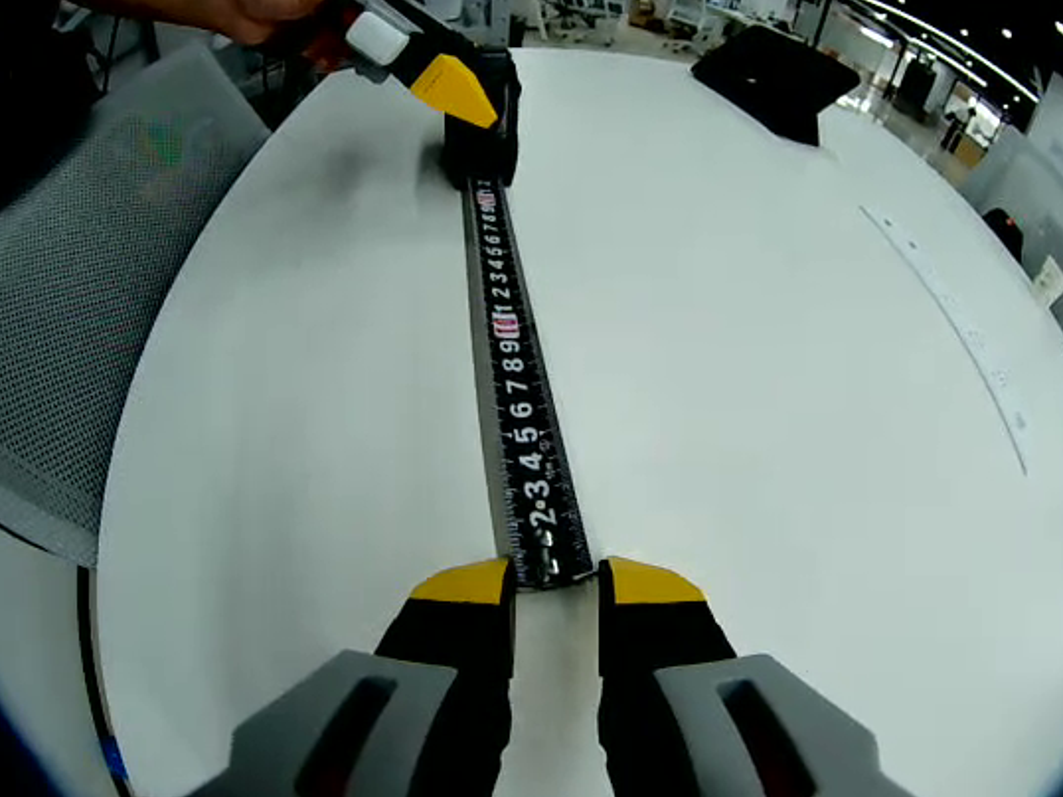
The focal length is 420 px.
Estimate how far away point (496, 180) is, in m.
0.238
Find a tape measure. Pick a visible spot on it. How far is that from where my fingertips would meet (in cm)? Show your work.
Where the fingertips would meet: at (569, 544), depth ≈ 12.5 cm
Tape measure: at (524, 457), depth ≈ 13.7 cm
Ahead = object depth - fingertip depth = 13.7 - 12.5 = 1.2 cm
Right of the fingertips ≈ -1.5 cm
Down from the fingertips ≈ -2.7 cm
Distance = √(ahead² + right² + down²) = √(1.2² + (-1.5)² + (-2.7)²) = 3.3 cm
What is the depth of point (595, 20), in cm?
292.0
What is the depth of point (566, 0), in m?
2.814
